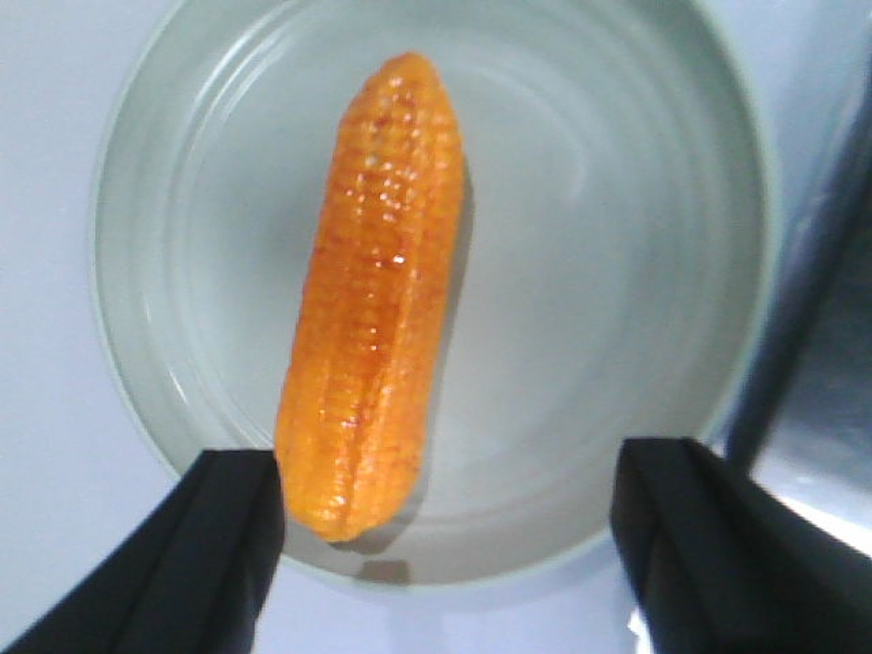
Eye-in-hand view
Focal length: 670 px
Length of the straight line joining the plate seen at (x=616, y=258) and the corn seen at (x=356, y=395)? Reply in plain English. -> Just about 8.6 cm.
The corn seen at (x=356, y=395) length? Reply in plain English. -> Looks like 13.3 cm.
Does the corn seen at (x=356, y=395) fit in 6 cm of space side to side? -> yes
